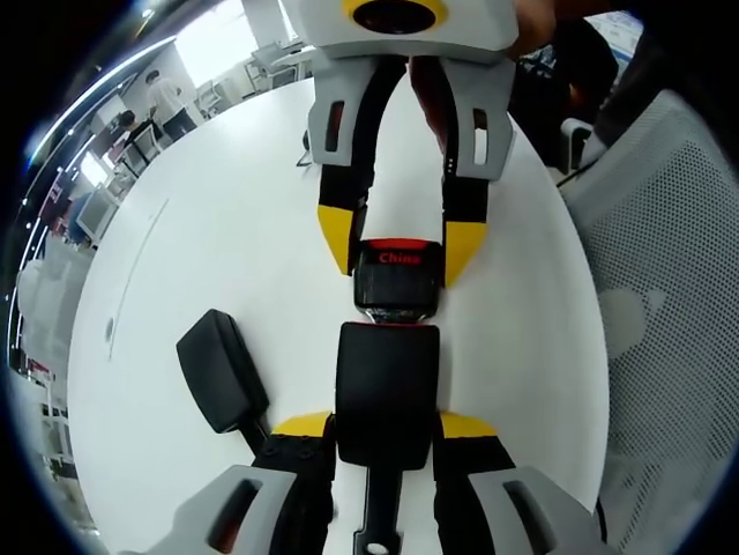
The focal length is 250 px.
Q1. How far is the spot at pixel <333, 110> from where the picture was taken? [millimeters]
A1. Approx. 94 mm.

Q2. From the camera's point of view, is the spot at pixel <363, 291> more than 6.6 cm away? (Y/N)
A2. Y.

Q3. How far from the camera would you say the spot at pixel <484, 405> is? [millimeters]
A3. Approx. 120 mm.

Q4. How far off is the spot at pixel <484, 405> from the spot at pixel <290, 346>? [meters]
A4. Approx. 0.124 m.

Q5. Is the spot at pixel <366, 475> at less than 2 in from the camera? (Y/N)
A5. N.

